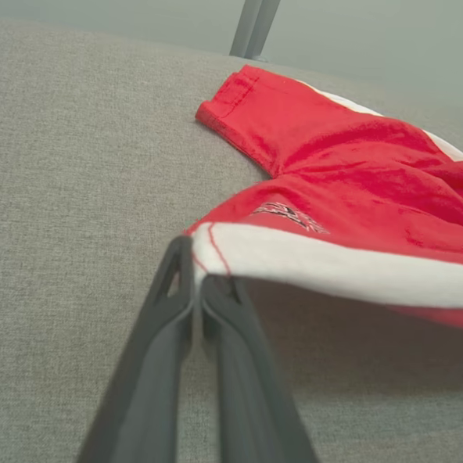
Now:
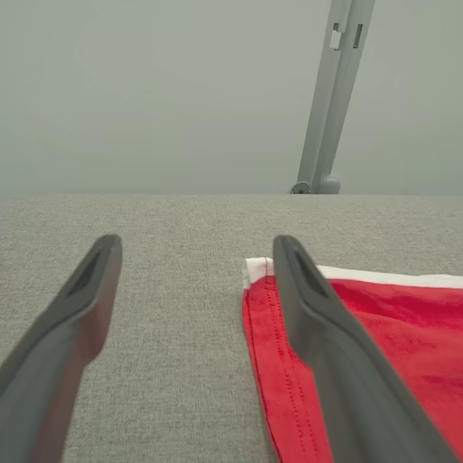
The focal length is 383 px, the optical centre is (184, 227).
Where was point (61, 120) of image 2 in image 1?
out of view
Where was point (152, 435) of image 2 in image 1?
[55, 167]
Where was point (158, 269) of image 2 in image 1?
[75, 77]
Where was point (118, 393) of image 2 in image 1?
[33, 144]
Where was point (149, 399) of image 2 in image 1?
[56, 149]
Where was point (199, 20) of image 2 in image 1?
out of view
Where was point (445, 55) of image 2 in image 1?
out of view
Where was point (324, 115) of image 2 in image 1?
out of view
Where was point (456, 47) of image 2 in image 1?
out of view
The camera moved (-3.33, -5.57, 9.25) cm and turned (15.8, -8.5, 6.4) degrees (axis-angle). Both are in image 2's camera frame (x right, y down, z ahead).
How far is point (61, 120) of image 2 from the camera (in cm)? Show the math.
Same point in image 1: out of view, so can't triangulate
Depth ≈ 61.5 cm
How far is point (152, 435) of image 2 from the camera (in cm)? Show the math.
Same point in image 1: (55, 167)
Lens distortion: small
Corrected for the turn = (55, 167) rotated by (-15.8, 8.5, -6.4) degrees = (116, 285)
Shift in y = 285 − 435 = -150 px
Pixels from centre = 285 − 227 = 58 px
Depth = (focal length × move down − pixels from centre × move ahead) ÷ shift = (383 × (-5.57) − 58 × 9.25) ÷ (-150) = (-2133.31 − 536.5) ÷ (-150) = -2669.81 ÷ (-150) = 17.8 cm
